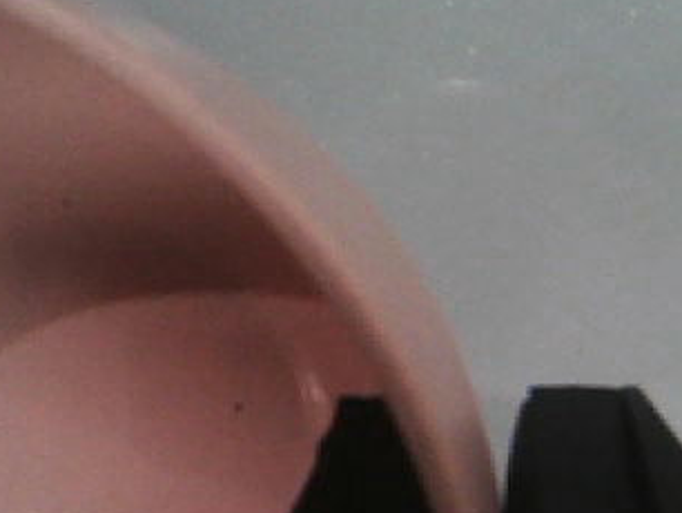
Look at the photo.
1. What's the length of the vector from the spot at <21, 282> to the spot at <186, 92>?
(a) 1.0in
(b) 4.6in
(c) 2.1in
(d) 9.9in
(c)
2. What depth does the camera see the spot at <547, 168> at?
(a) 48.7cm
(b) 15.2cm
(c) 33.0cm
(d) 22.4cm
(d)
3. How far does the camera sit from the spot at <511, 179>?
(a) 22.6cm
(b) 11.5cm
(a)
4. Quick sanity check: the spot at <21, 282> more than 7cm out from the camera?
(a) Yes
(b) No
(a)
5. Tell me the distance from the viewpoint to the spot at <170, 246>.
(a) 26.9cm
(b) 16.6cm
(b)
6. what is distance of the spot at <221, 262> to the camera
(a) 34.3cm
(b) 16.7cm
(b)
